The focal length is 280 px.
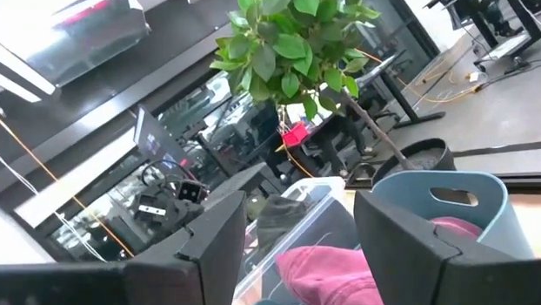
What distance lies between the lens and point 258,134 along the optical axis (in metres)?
4.002

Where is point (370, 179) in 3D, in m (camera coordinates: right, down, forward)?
(0.243, 0.065, 0.680)

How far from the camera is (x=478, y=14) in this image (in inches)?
117.14

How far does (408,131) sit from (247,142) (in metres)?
2.100

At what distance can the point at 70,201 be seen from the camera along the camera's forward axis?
156.20 inches

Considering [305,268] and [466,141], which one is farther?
[466,141]

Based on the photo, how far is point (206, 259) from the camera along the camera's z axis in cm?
6.2

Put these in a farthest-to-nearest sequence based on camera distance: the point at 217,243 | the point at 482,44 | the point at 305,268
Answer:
1. the point at 482,44
2. the point at 305,268
3. the point at 217,243

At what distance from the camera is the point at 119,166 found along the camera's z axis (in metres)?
4.256

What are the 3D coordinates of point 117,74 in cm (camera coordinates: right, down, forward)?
(-230.9, -117.7, 432.2)

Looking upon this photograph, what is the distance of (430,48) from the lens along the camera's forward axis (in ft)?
14.159

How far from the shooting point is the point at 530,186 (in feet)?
1.091

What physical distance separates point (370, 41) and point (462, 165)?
2.869 metres

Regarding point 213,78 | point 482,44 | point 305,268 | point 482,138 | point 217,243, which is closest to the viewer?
point 217,243

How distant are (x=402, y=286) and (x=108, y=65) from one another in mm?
5072

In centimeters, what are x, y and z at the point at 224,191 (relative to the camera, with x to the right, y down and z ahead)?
(-21.5, 18.4, 134.5)

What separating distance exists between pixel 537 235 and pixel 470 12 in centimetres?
361.2

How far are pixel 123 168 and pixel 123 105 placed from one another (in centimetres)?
95.2

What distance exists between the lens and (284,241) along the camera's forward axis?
0.354 metres

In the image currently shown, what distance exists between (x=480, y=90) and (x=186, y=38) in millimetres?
3995

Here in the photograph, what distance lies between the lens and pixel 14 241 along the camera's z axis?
332.2cm

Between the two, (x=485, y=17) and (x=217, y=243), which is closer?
(x=217, y=243)
